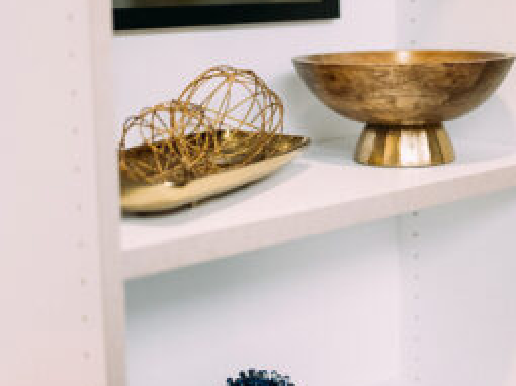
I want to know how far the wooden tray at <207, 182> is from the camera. about 1.63 metres
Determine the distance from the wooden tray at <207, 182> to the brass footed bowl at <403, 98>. about 0.31 metres
